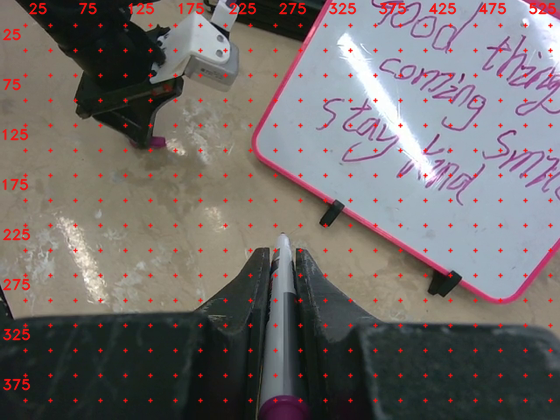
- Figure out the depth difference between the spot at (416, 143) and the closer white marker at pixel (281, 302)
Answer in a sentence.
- The spot at (416, 143) is 0.267m farther back.
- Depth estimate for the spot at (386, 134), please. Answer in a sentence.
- It's 0.379m away.
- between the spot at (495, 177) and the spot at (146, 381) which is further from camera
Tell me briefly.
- The spot at (495, 177), I'd say.
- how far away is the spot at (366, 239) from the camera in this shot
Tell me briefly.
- Around 0.416m.
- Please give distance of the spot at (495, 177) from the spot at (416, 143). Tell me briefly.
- roughly 0.089m
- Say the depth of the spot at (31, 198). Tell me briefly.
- Close to 0.372m.
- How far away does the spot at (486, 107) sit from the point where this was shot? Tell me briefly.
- 0.356m, roughly.
